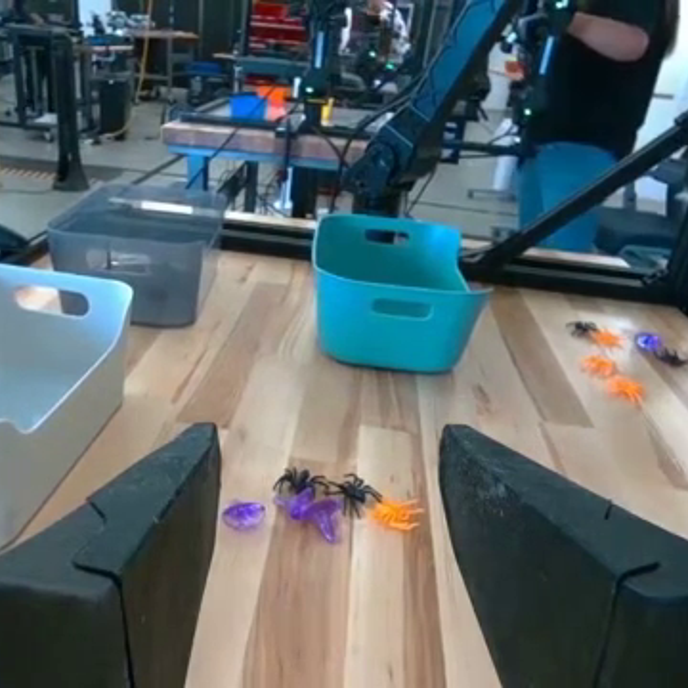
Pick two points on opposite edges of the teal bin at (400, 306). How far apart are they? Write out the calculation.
True size ≈ 13.0 cm
Opposite edges: (317, 287), (487, 302)
Size in pixels = √((487 - 317)² + (302 - 287)²) = 171 px
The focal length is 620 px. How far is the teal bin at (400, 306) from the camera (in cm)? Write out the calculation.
Depth = focal length · true size / size in pixels = 620 · 13.0 / 171 = 47.1 cm
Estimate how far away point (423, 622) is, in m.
0.292
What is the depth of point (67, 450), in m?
0.357
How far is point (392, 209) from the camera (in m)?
0.730
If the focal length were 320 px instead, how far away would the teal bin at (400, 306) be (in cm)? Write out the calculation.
Depth = focal length · true size / size in pixels = 320 · 13.0 / 171 = 24.3 cm
